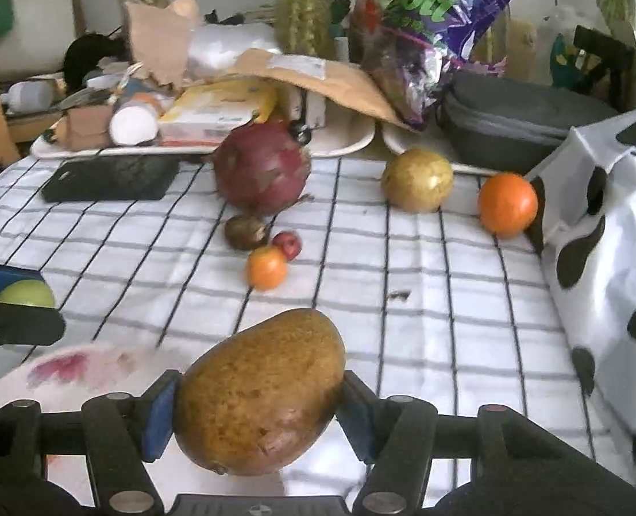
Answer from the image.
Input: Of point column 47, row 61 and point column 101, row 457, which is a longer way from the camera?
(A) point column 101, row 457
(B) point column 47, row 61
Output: (B)
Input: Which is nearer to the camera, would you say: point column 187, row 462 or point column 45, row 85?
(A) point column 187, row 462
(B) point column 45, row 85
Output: (A)
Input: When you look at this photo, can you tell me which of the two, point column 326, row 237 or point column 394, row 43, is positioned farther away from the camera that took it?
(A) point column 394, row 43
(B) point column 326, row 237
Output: (A)
